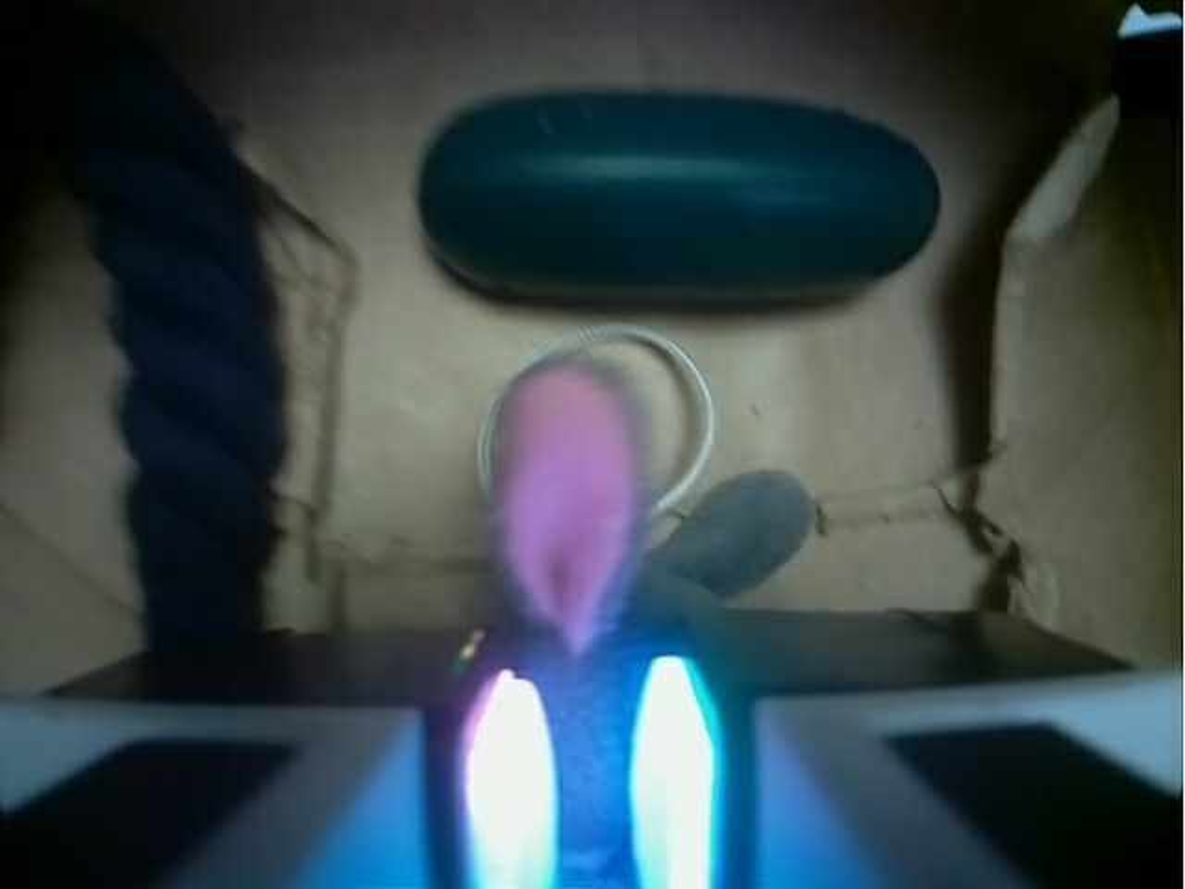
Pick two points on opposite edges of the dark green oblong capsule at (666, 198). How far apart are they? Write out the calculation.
Actual span ≈ 6.9 cm
Endpoints: (417, 198), (939, 198)
Apparent span = 939 - 417 = 522 px
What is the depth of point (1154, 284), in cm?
10.0
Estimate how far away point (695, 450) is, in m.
0.09
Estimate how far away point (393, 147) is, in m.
0.08
